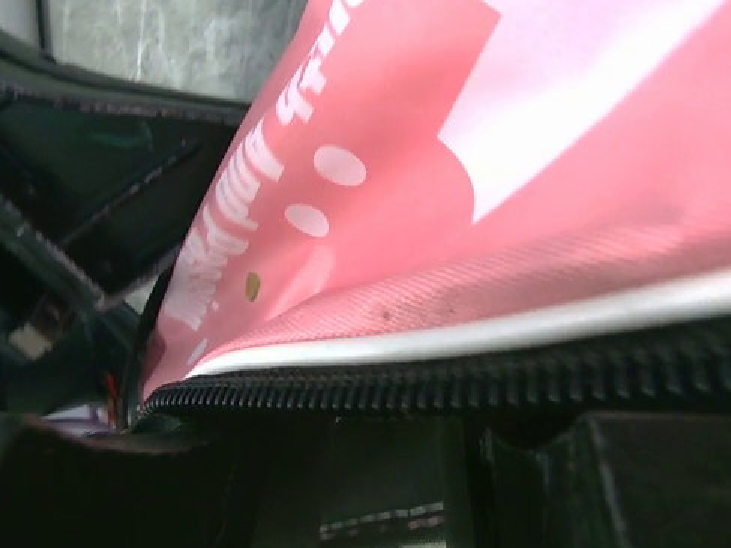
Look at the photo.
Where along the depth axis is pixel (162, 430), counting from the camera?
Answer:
Roughly 3 inches from the viewpoint.
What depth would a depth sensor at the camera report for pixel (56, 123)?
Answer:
Depth: 7 inches.
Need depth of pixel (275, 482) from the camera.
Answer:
The depth is 3 inches.
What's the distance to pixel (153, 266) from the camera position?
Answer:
Estimated at 7 inches.
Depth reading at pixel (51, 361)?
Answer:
15 inches, roughly.
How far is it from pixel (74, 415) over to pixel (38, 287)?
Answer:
Close to 10 inches.
